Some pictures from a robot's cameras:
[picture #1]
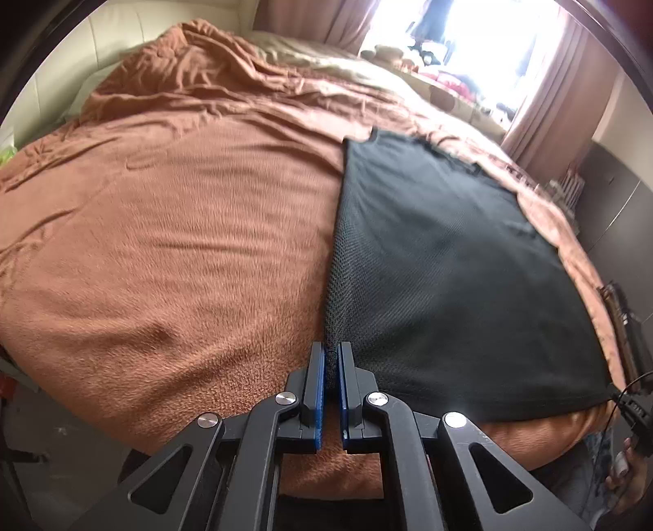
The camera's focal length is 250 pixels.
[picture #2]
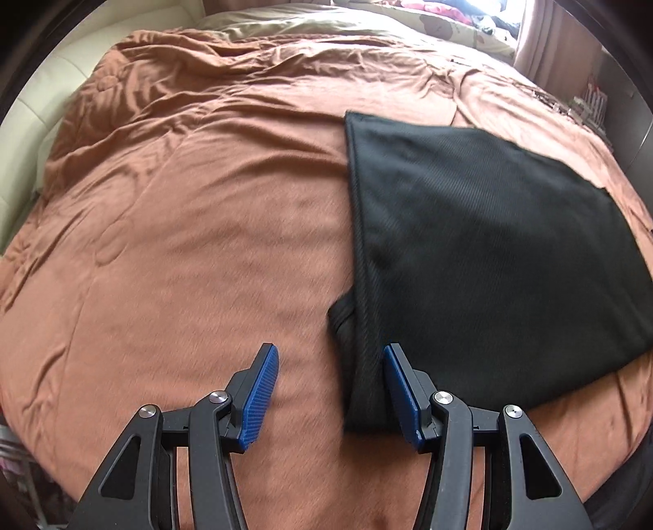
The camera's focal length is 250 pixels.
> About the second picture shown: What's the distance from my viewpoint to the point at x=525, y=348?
4.3 in
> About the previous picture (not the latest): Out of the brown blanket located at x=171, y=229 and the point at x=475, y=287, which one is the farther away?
the point at x=475, y=287
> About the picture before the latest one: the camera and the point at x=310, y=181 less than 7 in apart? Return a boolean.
false
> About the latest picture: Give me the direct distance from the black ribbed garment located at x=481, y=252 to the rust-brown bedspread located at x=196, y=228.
7.8 in
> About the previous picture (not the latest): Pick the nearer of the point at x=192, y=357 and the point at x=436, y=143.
the point at x=192, y=357
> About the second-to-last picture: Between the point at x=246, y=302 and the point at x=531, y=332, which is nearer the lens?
the point at x=246, y=302
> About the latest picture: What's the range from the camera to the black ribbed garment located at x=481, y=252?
5.5 in
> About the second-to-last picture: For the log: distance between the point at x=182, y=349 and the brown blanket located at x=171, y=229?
3.8 in
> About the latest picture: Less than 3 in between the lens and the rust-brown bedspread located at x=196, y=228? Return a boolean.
false
